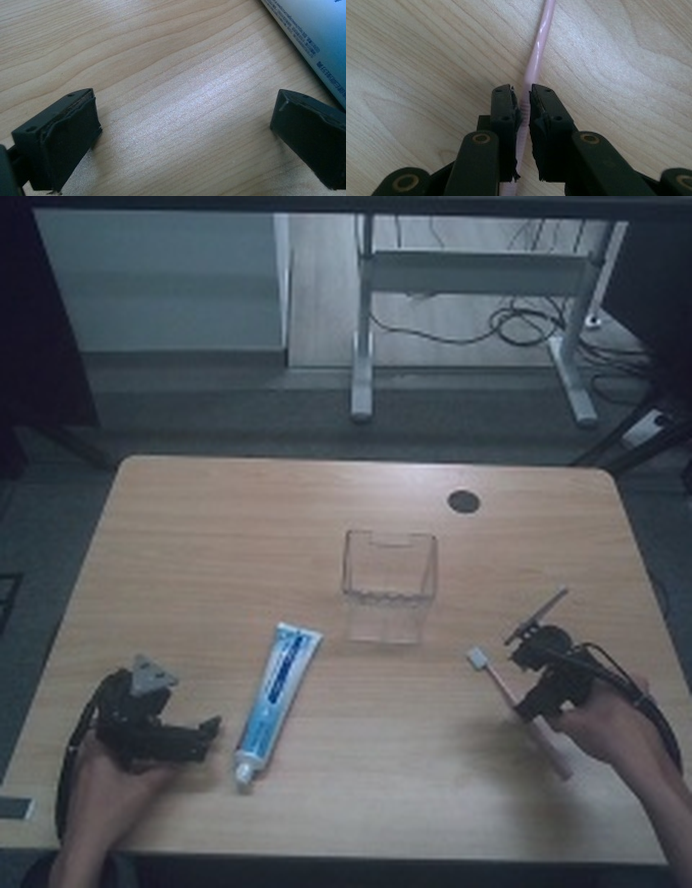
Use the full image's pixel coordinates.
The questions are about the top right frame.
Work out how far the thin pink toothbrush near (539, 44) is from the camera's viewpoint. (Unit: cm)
Approximately 12.3 centimetres

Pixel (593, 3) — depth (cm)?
Approximately 12.1 centimetres

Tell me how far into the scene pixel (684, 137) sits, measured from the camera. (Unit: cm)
Approximately 13.6 centimetres

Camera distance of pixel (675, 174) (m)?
Approximately 0.060 metres

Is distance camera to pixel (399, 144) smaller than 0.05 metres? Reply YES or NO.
NO

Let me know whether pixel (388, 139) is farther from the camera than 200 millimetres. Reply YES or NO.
NO

